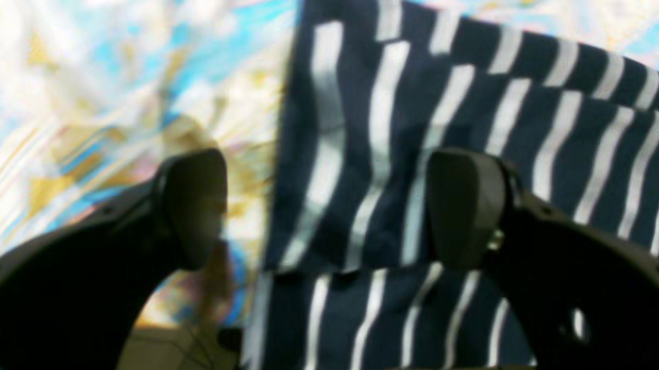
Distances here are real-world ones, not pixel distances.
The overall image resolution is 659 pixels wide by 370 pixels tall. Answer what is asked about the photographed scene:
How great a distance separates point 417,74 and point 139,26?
102 millimetres

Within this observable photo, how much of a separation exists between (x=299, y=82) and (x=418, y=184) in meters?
0.059

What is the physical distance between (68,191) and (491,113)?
17.4 cm

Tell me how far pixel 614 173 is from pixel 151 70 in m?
0.212

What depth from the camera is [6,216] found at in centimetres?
11.0

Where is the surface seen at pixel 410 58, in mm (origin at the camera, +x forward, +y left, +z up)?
(113, -32, 50)

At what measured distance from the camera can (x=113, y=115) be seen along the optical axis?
105 millimetres

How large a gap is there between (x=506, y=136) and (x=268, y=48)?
101 mm

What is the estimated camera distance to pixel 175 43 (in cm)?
10.1

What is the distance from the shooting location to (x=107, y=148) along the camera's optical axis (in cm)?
10.8

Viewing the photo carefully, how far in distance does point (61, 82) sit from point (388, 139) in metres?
0.117

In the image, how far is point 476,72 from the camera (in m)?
0.118

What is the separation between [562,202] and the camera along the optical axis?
0.400 feet

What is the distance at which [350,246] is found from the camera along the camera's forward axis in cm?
11.3

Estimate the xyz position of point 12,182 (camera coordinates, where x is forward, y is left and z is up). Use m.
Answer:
(0.107, 0.118, 0.001)

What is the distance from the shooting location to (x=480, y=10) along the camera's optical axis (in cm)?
11.0

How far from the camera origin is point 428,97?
0.385 feet

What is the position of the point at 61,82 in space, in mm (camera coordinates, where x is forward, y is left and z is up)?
(100, 93, 35)
